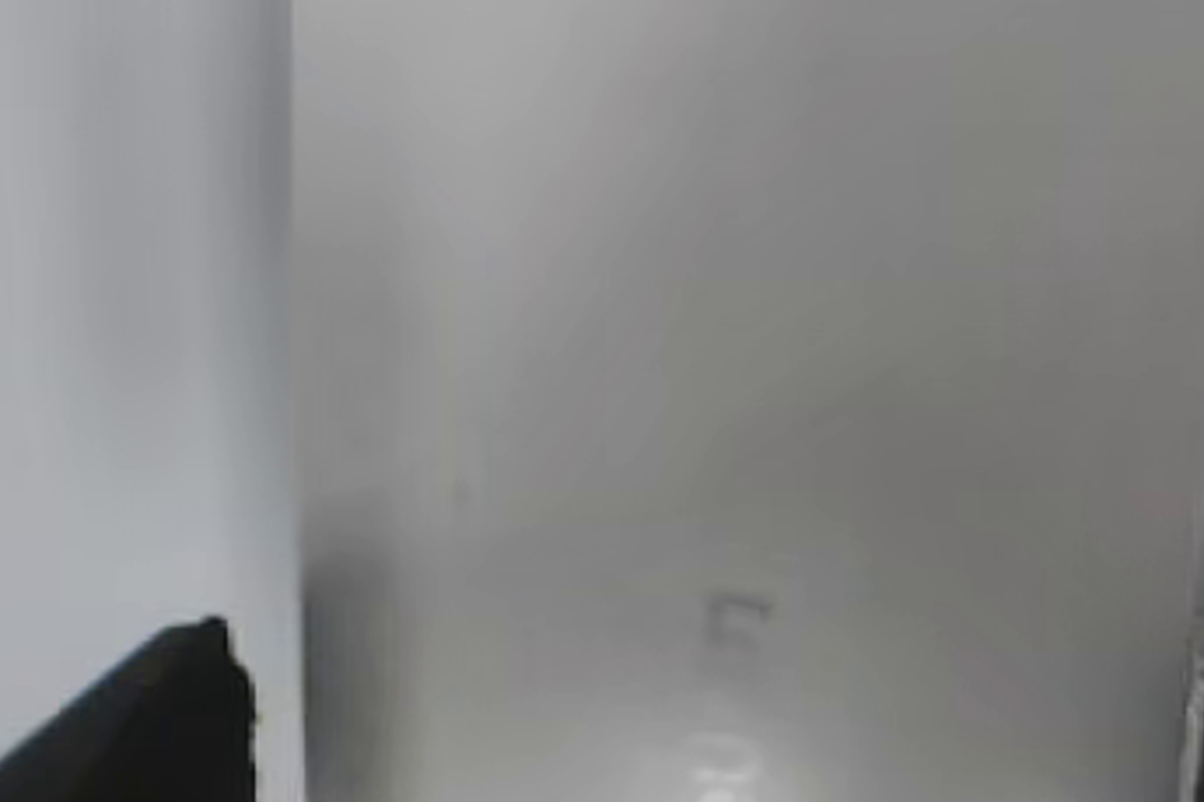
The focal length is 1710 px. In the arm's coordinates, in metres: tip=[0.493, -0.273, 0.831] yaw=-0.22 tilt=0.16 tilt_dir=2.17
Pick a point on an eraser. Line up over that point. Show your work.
Eraser: at (768, 502)
Spot straight below the gripper: (727, 709)
Offset right in the image ≈ 0.003 m
Offset up in the image ≈ 0.016 m
Image right, in the arm's axes = (cos(yaw), sin(yaw)) = (cos(-0.22), sin(-0.22)) = (0.976, -0.218)
Image up, in the arm's axes = (-sin(yaw), cos(yaw)) = (0.218, 0.976)
Move = offset right × image right + offset up × image up = 0.003 × (0.976, -0.218) + 0.016 × (0.218, 0.976) = (0.006, 0.015) m
New position = tip + move = (0.493, -0.273) + (0.006, 0.015) = (0.499, -0.258) m
Distance to move = √(0.006² + 0.015²) = 0.016 m
Lined up to begin with (within 0.02 m)? 0.016 < 0.02, so yes
